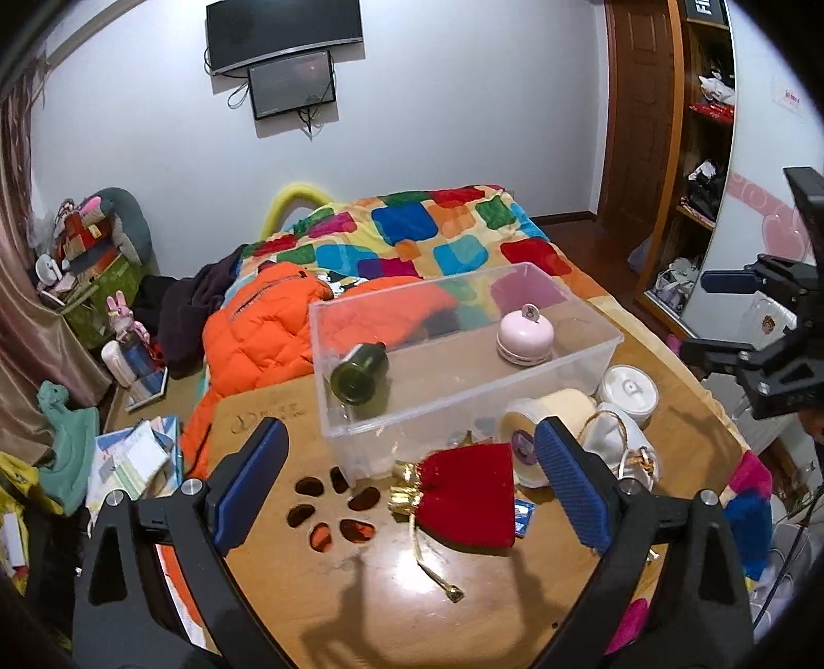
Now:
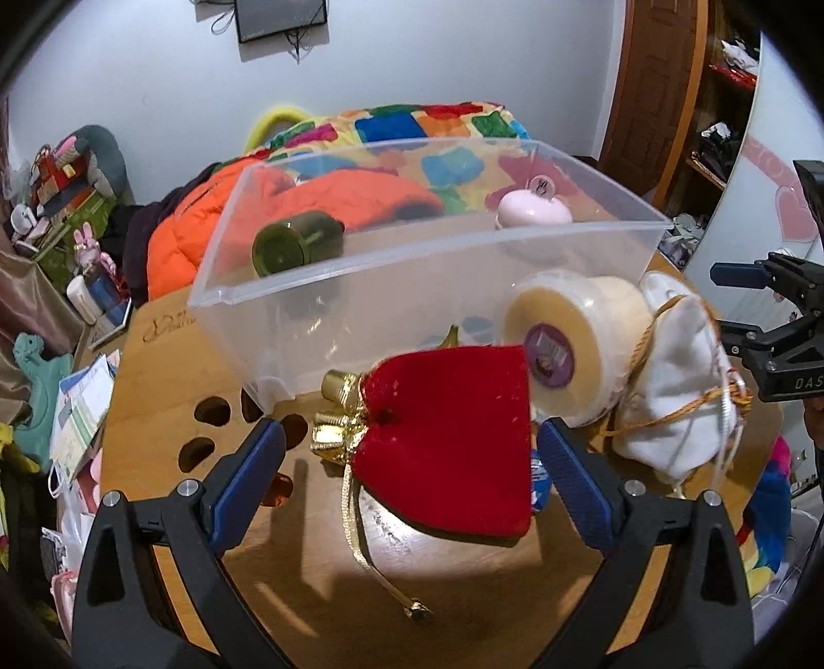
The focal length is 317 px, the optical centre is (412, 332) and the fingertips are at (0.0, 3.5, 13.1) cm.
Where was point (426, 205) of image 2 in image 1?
[443, 311]
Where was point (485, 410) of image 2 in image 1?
[488, 480]
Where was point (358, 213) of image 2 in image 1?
[394, 331]
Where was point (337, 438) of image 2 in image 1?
[405, 500]
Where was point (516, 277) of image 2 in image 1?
[505, 401]
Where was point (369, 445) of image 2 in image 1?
[424, 503]
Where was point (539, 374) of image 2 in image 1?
[520, 457]
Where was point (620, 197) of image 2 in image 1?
[588, 316]
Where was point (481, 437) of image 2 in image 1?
[486, 495]
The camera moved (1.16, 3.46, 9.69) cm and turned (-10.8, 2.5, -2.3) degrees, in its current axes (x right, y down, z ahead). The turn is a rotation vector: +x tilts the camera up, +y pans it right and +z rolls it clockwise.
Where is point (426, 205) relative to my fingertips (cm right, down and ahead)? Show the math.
Match in image 1: (443, 311)
Lens distortion: too large to triangulate
Depth by eye ≈ 25.9 cm
Right of the camera ≈ 1.2 cm
Down from the camera ≈ -11.0 cm
From the fingertips = (right, down, depth) - fingertips = (1.2, -11.0, 25.9) - (0.0, 3.5, 13.1) = (1.2, -14.5, 12.8) cm
Between the fingers? no
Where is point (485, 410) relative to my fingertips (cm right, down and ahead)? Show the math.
Match in image 1: (488, 480)
Lens distortion: too large to triangulate
Depth by eye ≈ 11.5 cm
Right of the camera ≈ 2.8 cm
Down from the camera ≈ 2.9 cm
From the fingertips = (right, down, depth) - fingertips = (2.8, 2.9, 11.5) - (0.0, 3.5, 13.1) = (2.8, -0.6, -1.6) cm
Between the fingers? maybe
